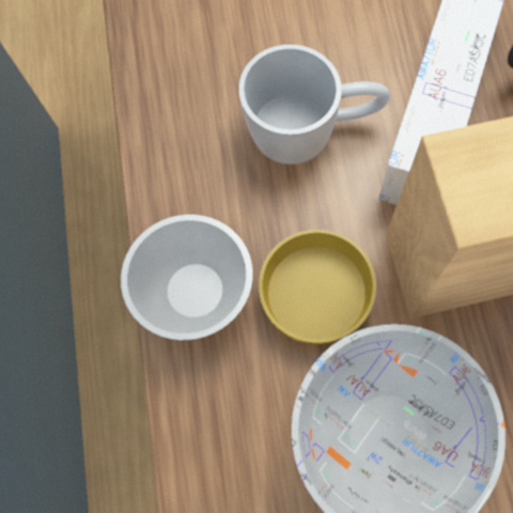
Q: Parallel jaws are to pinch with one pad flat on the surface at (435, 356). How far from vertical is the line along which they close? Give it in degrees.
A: 65
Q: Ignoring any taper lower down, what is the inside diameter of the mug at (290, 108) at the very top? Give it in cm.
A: 7
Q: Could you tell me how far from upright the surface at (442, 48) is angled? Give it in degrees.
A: 90
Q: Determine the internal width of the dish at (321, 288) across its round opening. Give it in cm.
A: 8
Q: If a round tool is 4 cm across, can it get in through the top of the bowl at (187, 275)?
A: Yes.
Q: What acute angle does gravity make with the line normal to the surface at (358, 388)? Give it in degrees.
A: 36
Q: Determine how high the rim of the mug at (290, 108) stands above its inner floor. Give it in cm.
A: 6
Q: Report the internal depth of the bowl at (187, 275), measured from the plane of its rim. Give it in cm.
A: 4
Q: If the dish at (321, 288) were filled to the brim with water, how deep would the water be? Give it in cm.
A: 2
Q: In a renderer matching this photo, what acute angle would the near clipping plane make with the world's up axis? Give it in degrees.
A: 72
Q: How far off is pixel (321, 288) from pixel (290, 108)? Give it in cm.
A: 16
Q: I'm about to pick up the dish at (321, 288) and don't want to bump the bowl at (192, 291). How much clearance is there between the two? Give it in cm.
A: 1
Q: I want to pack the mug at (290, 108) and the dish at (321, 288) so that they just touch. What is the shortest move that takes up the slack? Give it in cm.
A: 6
